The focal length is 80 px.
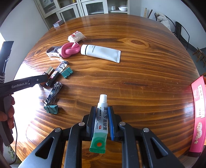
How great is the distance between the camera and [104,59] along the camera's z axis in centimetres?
18.2

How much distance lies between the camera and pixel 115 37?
0.23m

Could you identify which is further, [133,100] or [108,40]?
[108,40]

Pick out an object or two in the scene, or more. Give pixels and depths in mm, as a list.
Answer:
- small soft white-and-green cream tube (101, 123): 96 mm

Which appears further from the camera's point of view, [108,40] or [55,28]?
[55,28]

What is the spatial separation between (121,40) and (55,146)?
0.922ft

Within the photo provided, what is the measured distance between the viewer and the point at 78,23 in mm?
348

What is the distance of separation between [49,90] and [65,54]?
10.7 centimetres

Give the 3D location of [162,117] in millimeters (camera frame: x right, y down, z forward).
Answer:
(123, 58, 115)

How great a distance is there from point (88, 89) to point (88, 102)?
0.03m

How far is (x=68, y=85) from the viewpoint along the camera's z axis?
6.66 inches

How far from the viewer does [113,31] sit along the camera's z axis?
0.806 feet

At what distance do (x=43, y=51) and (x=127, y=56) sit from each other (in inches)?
14.06

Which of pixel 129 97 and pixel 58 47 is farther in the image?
pixel 58 47

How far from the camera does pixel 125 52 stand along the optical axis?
7.45 inches

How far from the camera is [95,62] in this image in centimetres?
18.7

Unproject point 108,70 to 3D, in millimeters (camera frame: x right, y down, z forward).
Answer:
(17, -38, 171)

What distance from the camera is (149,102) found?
0.13 m
